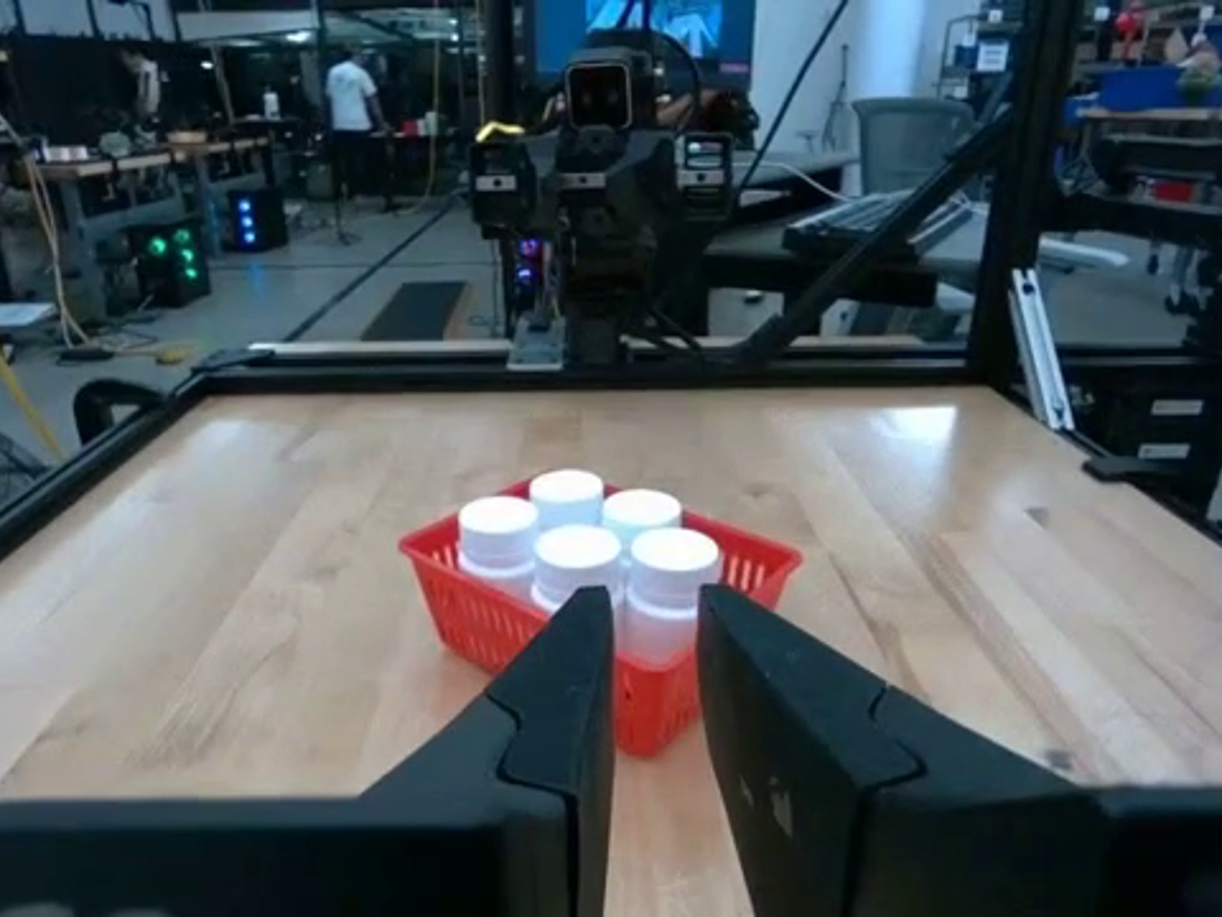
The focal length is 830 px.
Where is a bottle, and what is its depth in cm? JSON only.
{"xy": [579, 548], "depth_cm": 34.3}
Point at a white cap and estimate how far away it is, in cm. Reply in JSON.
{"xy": [500, 518], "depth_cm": 37.2}
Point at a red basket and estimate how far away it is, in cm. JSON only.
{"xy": [490, 622], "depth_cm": 35.5}
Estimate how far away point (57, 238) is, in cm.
363.7
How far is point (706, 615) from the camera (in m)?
0.098
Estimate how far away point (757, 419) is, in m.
0.674
